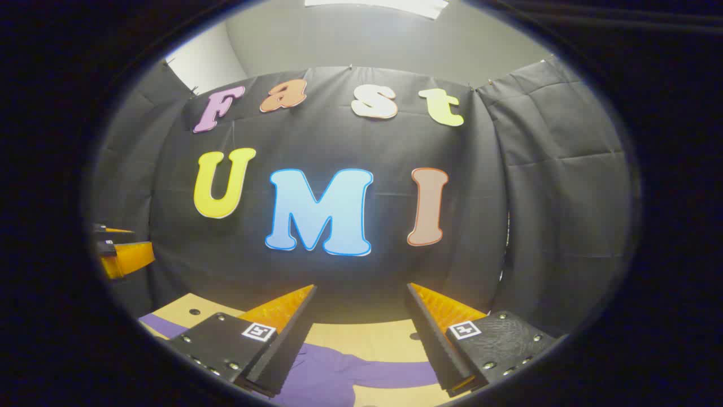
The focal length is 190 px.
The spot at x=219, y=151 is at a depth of 58.0 cm.
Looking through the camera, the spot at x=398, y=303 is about 61.2 cm away.
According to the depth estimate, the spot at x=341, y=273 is 58.1 cm from the camera.
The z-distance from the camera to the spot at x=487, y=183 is 65.1 cm.
